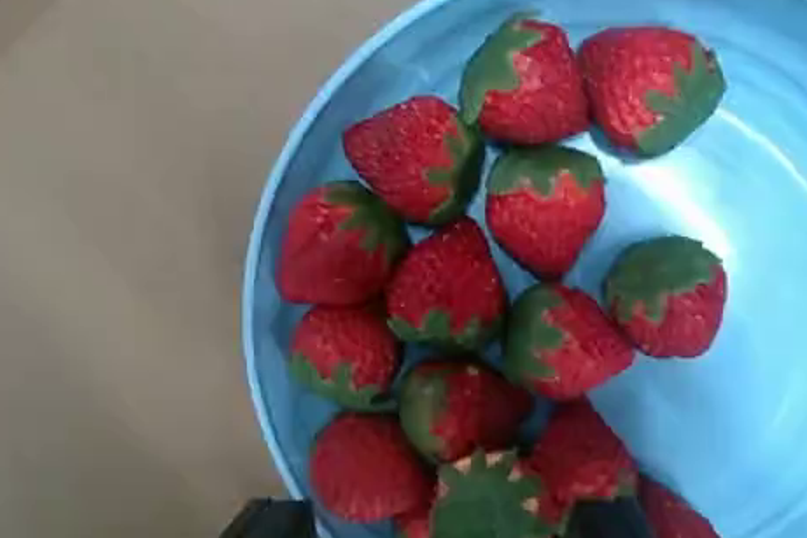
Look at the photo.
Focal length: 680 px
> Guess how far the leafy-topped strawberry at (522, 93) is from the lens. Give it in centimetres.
Looks like 15.8 cm.
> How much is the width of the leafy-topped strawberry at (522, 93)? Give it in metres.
Maybe 0.029 m.
